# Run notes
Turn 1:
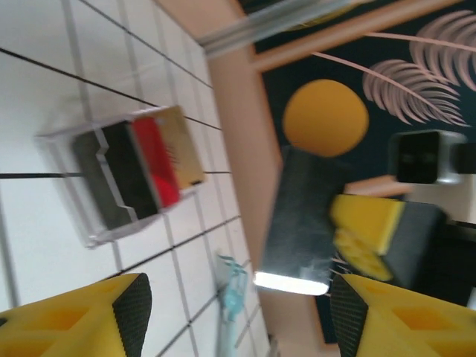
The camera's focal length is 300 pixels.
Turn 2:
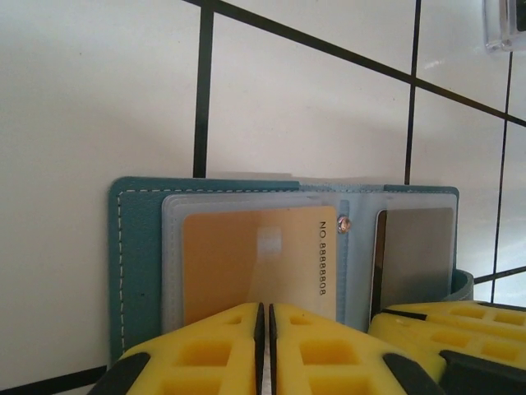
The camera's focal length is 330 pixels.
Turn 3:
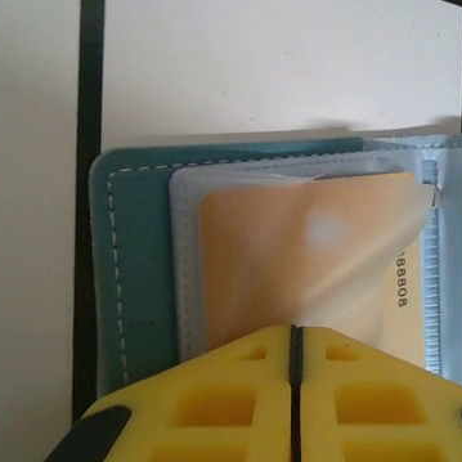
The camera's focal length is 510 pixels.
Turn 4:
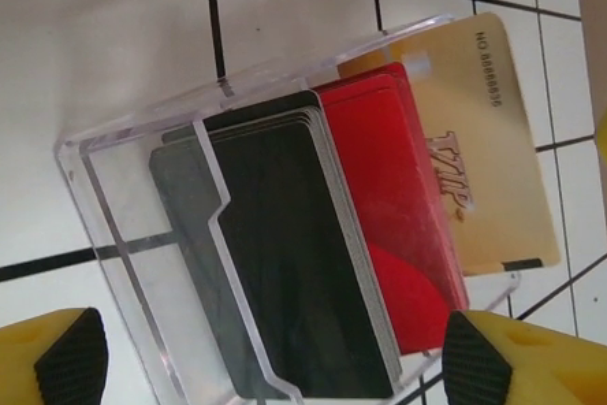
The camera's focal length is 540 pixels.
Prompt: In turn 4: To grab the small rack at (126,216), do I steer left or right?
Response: left

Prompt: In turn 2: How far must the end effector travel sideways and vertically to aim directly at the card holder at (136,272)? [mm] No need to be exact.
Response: left 33 millimetres, up 19 millimetres

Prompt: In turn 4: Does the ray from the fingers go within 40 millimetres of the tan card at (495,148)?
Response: no

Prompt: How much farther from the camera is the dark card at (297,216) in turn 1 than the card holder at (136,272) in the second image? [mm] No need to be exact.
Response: 95 millimetres

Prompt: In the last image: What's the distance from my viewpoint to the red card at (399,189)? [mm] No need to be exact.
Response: 160 millimetres

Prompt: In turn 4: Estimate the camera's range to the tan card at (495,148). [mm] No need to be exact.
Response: 181 millimetres

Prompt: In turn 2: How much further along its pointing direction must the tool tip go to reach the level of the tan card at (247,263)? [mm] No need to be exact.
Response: 8 millimetres

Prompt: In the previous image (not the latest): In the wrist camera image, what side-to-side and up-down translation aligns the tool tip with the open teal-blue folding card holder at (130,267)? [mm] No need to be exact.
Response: left 28 millimetres, up 19 millimetres

